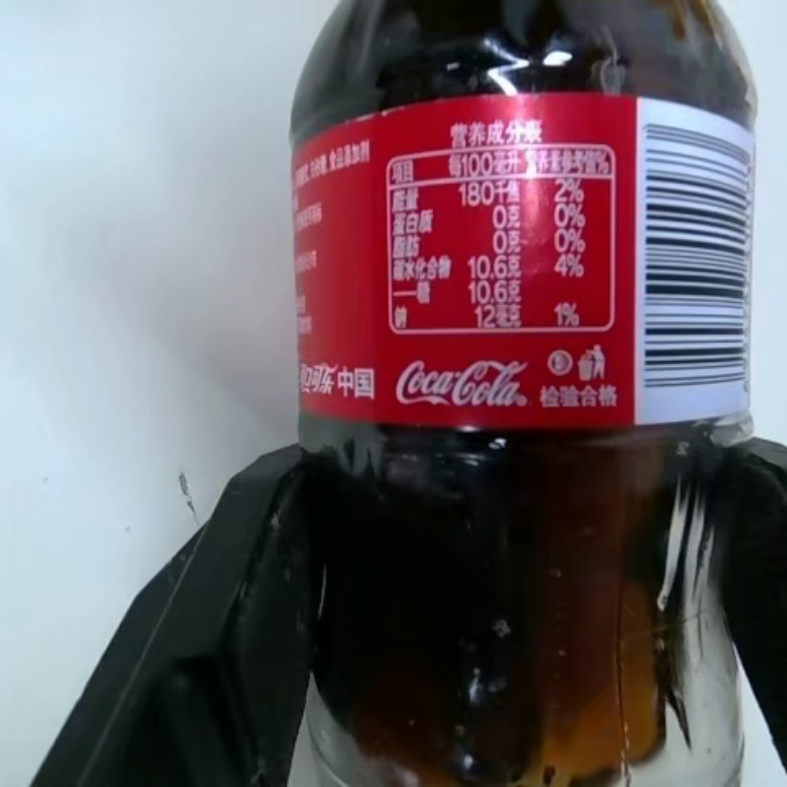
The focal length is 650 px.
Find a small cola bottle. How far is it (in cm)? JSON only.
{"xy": [525, 171], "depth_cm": 6.5}
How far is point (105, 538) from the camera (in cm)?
10.2
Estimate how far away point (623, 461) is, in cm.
6.8
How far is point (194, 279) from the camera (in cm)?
10.4
